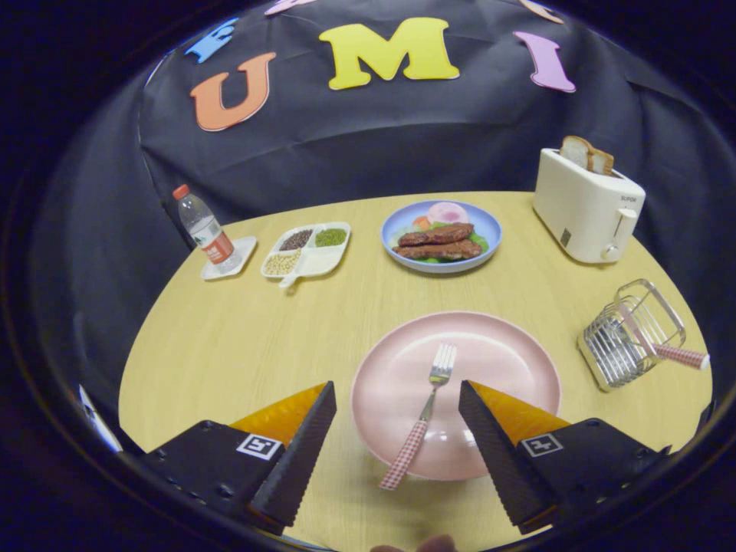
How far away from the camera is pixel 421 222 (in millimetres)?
438

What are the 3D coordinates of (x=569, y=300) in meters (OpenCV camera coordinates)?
(0.272, 0.038, 0.252)

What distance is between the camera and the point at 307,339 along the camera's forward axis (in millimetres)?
302

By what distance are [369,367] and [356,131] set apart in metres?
0.609

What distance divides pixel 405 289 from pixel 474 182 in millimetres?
472

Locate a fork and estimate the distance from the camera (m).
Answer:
(425, 412), 0.192 m

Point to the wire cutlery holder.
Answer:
[629, 338]

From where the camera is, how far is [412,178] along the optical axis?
2.000 ft

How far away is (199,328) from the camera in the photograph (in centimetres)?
35.1

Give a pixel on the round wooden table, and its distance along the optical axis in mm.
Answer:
(239,345), 312 mm

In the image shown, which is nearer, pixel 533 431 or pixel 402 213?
pixel 533 431

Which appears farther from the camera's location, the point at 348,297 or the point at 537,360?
the point at 348,297

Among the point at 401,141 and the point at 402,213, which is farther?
the point at 401,141

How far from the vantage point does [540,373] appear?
0.602 ft

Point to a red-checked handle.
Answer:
[677,356]

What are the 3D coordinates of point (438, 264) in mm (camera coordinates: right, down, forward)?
(98, -20, 338)

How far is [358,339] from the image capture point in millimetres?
288

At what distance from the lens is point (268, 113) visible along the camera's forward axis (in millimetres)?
489

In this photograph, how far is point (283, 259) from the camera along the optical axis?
0.426 metres

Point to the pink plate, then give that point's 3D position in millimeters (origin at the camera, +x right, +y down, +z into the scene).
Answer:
(507, 352), at (145, 93, 220)

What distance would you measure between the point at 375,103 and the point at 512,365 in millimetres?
673

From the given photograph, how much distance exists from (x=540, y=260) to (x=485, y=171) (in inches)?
15.15

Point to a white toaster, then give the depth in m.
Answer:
(586, 206), 0.231 m
